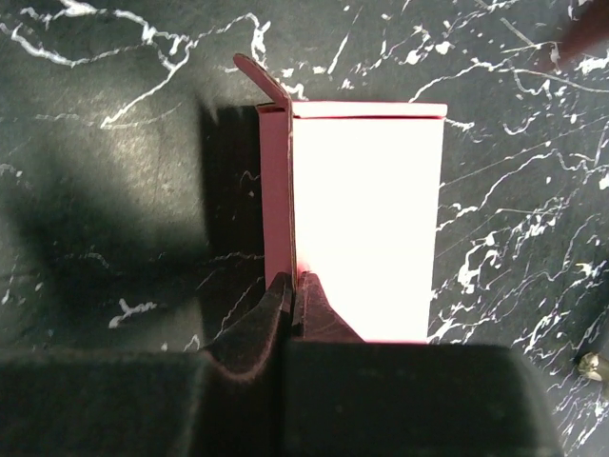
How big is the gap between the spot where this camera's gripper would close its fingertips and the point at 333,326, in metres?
0.058

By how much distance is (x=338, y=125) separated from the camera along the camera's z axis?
0.472 feet

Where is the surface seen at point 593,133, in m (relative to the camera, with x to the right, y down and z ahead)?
(0.226, -0.074, 0.313)

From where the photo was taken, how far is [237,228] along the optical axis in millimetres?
162

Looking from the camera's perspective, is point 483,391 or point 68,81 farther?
point 68,81

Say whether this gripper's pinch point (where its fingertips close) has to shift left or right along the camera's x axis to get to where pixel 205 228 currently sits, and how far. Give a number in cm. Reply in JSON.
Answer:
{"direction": "left", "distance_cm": 3.4}

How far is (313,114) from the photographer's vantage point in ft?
0.451

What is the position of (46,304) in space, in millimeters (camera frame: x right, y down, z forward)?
(-81, 24, 130)

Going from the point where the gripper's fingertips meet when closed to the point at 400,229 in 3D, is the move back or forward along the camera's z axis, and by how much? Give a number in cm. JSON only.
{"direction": "forward", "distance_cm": 2.3}

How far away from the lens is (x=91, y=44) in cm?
12.3

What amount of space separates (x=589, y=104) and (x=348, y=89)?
0.759 ft

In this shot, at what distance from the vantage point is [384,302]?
0.583ft

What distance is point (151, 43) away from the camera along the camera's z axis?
13.1 cm

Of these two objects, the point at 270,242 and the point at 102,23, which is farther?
the point at 270,242

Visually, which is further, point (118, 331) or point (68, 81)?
point (118, 331)

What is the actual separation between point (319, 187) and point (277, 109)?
0.099 feet

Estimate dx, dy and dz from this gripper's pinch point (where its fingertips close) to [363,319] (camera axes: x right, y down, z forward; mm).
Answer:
(28, 19, 25)

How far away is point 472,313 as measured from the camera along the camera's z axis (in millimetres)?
268

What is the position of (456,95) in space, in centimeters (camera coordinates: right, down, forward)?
(8.0, -7.0, 21.5)

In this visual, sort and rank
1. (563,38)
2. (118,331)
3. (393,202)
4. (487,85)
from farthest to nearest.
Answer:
(563,38) > (487,85) > (393,202) > (118,331)

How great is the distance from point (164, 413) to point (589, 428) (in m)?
0.593

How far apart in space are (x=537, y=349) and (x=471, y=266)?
144 millimetres

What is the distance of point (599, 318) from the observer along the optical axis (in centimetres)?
40.5

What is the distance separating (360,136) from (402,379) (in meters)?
0.128

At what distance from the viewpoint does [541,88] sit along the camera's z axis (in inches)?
10.19

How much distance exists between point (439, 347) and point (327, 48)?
15.7 centimetres

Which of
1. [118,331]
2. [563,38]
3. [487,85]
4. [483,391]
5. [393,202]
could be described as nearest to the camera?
[483,391]
